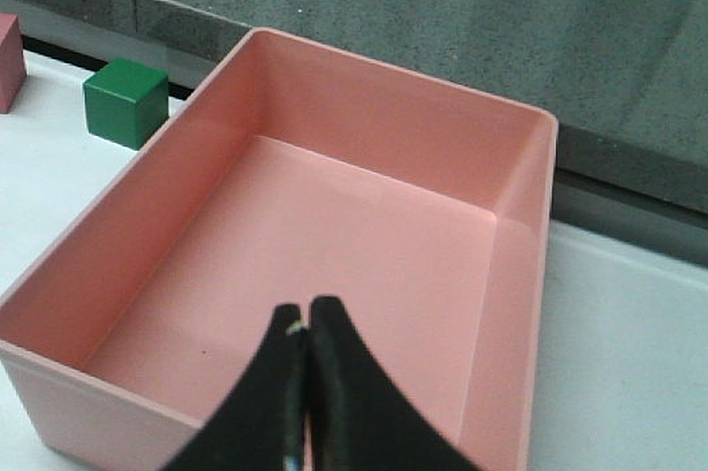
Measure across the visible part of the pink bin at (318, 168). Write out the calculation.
Actual span ~ 25.3 cm
Edge pixels: (55, 241), (540, 286)
Apparent span = sqrt((540 - 55)**2 + (286 - 241)**2) = 487 px
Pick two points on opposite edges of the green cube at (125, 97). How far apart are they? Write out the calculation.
Actual span ~ 6.6 cm
Edge pixels: (112, 140), (137, 63)
Apparent span = sqrt((137 - 112)**2 + (140 - 63)**2) = 81 px
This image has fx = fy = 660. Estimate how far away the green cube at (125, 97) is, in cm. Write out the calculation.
Distance = focal length * actual span / apparent span = 660 * 6.6 / 81 = 53.8 cm
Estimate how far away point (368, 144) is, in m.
0.537
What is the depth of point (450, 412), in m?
0.393
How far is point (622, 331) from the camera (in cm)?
46.6
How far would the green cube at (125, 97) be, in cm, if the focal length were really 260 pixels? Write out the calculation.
Distance = focal length * actual span / apparent span = 260 * 6.6 / 81 = 21.2 cm
